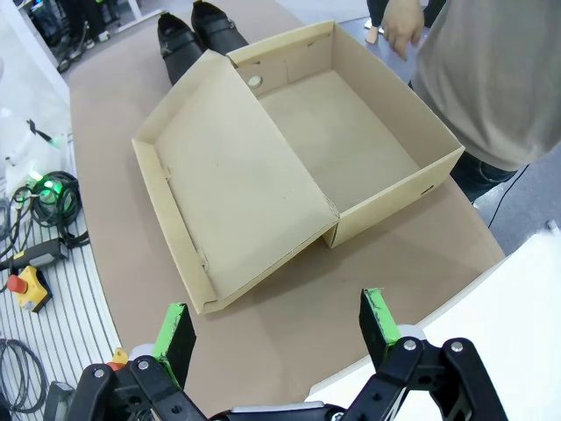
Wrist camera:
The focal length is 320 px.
Estimate how far from the lens the box seen at <351, 131> is. Report lengths in centimetres. Roughly is fine.
Answer:
53 centimetres, roughly.
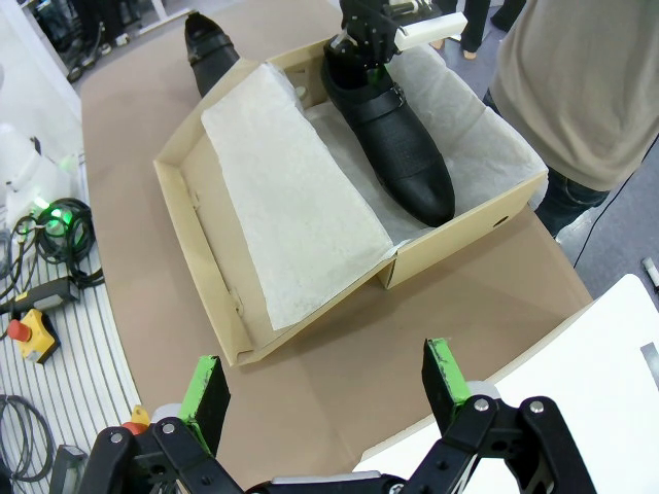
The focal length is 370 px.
Estimate how far from the lens the worktop seen at <134, 144> is. Report lengths in centimetres. Roughly is fine.
Answer:
58 centimetres, roughly.
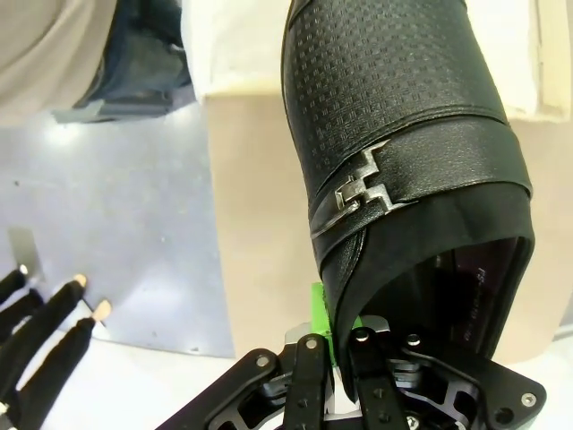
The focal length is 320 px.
Estimate how far from the lens the glossy black leather dress shoe seen at <402, 135> is. Report lengths in centimetres. Roughly is fine.
Answer:
9 centimetres, roughly.
